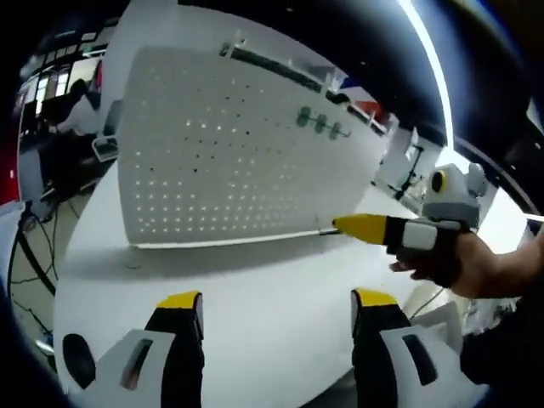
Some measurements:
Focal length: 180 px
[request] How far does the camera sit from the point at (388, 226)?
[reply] approximately 5.2 inches
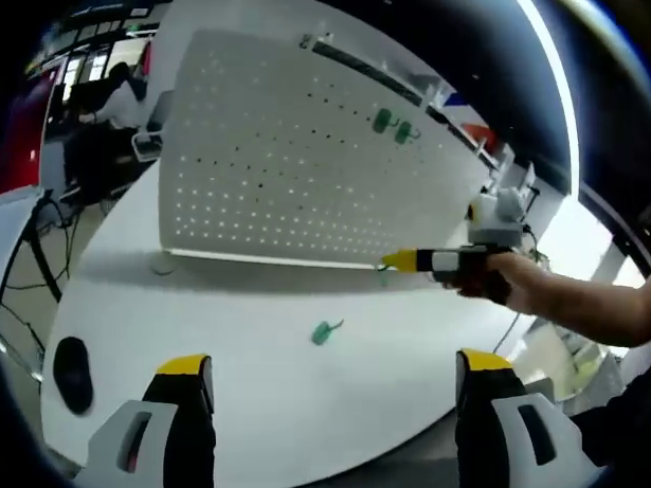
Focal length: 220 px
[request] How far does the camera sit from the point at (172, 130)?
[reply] approximately 9.1 inches
